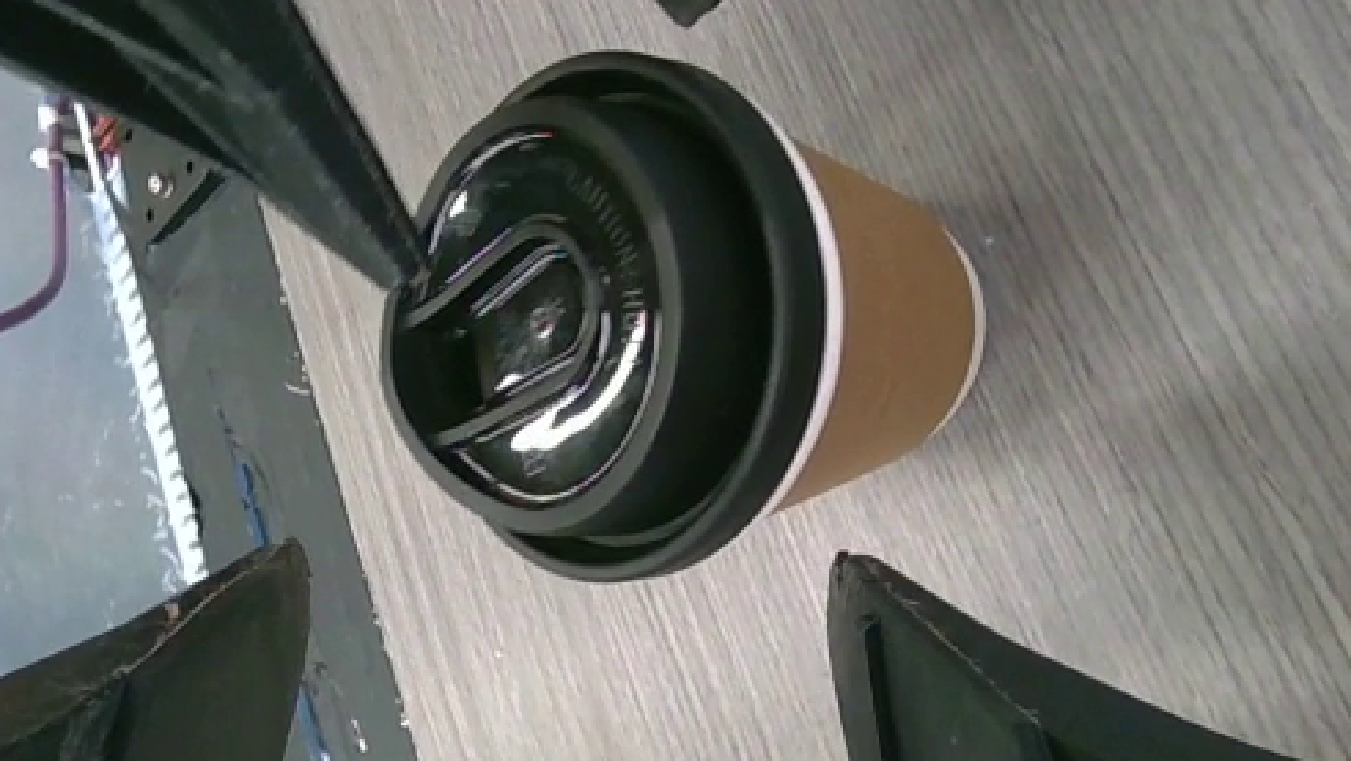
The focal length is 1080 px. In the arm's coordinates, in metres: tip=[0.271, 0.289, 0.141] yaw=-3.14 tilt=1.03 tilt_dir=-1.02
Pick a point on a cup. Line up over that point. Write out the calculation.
Cup: pixel (671, 325)
Where the gripper would land: (670, 555)
Gap right in the image ≈ 0.009 m
Gap up in the image ≈ 0.035 m
Image right, in the arm's axes = (cos(yaw), sin(yaw)) = (cos(-3.14), sin(-3.14)) = (-1.000, -0.002)
Image up, in the arm's axes = (-sin(yaw), cos(yaw)) = (0.002, -1.000)
Move = gap right × image right + gap up × image up = 0.009 × (-1.000, -0.002) + 0.035 × (0.002, -1.000) = (-0.009, -0.035) m
New position = tip + move = (0.271, 0.289) + (-0.009, -0.035) = (0.262, 0.254) m
Length of the move = √((-0.009)² + (-0.035)²) = 0.036 m
Lined up before the move (within 0.02 m)? 0.036 ≥ 0.02, so no
